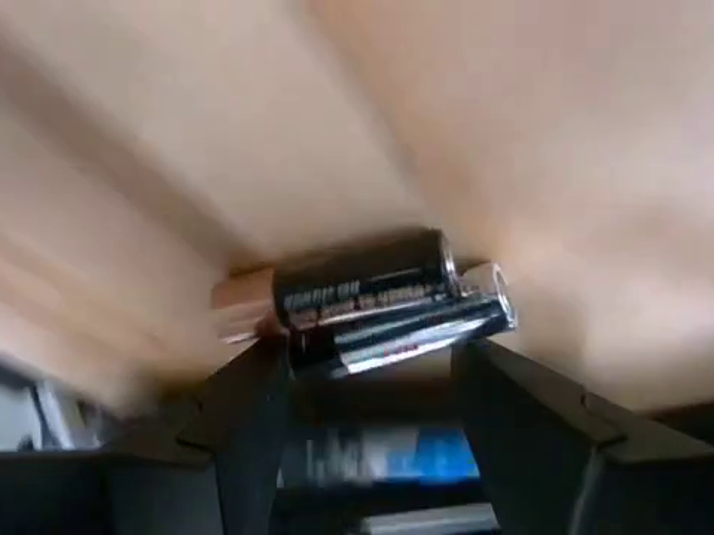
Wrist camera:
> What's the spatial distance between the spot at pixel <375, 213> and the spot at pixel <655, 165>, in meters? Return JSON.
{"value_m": 0.047}
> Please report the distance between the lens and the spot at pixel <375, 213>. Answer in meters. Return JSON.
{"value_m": 0.090}
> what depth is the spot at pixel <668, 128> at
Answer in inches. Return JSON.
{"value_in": 3.0}
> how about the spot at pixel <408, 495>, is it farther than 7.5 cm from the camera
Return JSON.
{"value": true}
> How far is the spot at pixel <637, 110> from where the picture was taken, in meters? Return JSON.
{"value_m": 0.074}
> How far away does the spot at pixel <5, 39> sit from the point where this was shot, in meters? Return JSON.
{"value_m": 0.066}
